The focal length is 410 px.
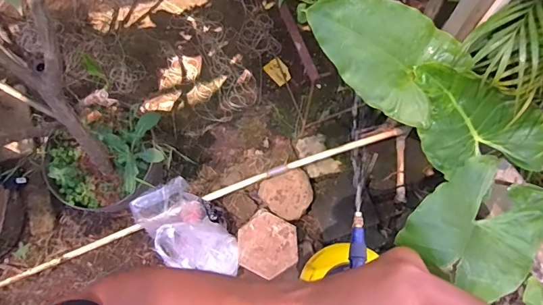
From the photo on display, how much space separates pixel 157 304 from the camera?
32.0 centimetres

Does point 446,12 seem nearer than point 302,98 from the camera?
Yes

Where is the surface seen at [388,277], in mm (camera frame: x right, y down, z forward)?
(64, 69, 227)

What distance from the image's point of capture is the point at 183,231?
1.25m

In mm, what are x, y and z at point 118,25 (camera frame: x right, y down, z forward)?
(-687, -569, 1847)

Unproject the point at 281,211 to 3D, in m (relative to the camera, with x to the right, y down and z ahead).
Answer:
(0.034, 0.206, 1.433)

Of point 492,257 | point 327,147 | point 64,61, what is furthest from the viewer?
point 64,61

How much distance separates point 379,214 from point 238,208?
511 millimetres

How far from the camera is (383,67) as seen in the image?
3.035ft

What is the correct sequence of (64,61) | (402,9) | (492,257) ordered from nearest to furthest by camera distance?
(492,257)
(402,9)
(64,61)

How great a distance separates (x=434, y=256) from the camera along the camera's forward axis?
2.320 ft

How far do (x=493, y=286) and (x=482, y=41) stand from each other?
0.48 metres

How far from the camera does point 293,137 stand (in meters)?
1.60

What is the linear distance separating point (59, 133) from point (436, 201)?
47.56 inches

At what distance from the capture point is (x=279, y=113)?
1.66m

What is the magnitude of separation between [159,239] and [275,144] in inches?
23.13

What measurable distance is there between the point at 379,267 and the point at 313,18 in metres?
0.73

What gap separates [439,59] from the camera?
0.90 meters

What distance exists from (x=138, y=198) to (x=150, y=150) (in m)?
0.17

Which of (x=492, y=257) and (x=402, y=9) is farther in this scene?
(x=402, y=9)

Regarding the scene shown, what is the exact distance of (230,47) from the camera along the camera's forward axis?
178.5 centimetres

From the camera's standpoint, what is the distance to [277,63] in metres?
1.72

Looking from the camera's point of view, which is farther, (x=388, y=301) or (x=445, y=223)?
(x=445, y=223)
